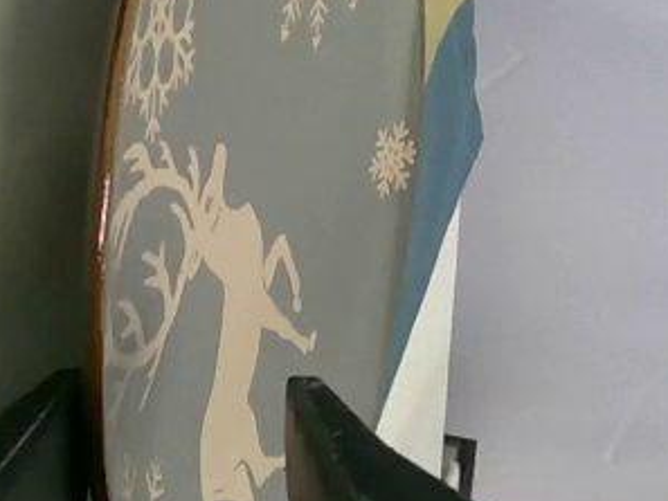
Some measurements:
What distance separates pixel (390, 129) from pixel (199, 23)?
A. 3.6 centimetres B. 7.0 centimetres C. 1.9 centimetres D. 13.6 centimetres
D
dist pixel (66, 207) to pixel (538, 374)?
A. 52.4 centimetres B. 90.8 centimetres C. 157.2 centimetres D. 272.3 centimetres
A
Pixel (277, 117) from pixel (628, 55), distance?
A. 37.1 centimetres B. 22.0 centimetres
A
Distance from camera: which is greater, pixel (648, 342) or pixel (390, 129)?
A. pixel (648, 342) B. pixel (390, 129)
A
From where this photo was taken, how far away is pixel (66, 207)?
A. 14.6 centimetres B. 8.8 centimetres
A
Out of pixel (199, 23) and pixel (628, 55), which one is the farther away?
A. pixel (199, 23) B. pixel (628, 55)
B
